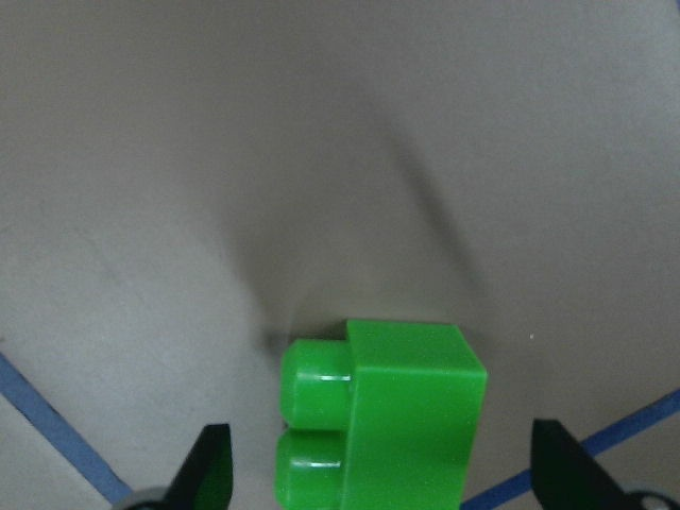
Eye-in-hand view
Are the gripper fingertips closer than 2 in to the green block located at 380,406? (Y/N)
Y
